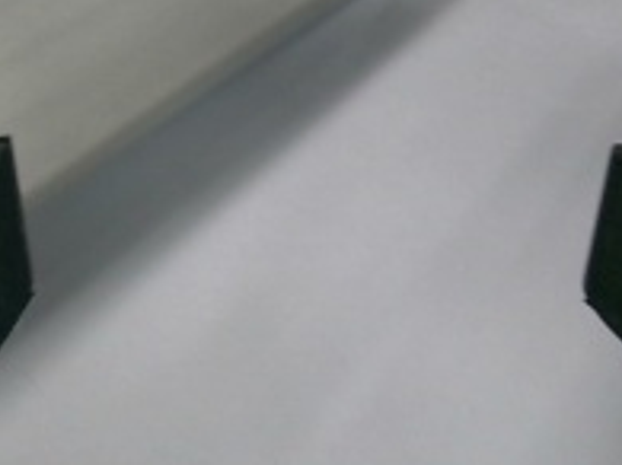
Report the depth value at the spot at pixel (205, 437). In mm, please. about 217 mm
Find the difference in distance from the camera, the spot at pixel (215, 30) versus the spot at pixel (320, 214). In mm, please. about 46 mm
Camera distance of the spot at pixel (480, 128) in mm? about 311 mm
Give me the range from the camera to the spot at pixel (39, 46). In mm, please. about 306 mm
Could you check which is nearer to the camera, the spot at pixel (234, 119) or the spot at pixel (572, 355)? the spot at pixel (572, 355)
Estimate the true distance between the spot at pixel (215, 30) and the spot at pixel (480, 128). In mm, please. about 130 mm
